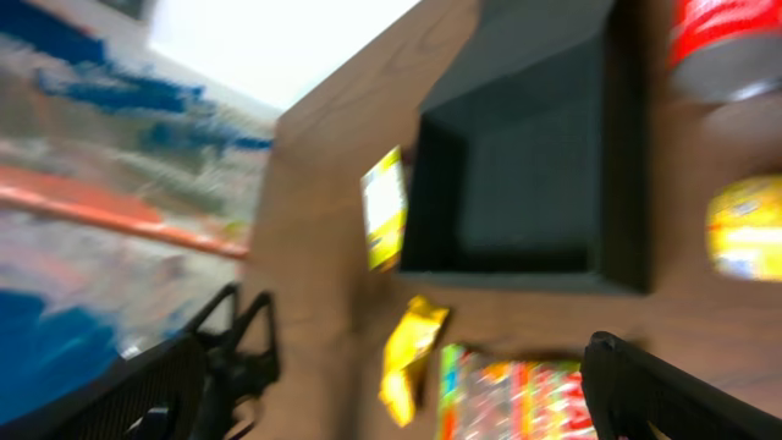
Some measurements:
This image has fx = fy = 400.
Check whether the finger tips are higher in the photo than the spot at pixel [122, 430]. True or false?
True.
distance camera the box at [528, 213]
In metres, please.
Estimated at 0.376 m.
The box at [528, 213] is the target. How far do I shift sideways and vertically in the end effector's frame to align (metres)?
Shift 0.132 m right and 0.081 m down.
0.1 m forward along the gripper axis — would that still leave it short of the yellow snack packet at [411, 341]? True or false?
True
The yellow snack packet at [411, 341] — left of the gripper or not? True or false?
False
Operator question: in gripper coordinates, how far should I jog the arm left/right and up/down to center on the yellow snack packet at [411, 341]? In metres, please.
It's 0.024 m right and 0.227 m down.
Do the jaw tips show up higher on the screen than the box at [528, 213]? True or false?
False.
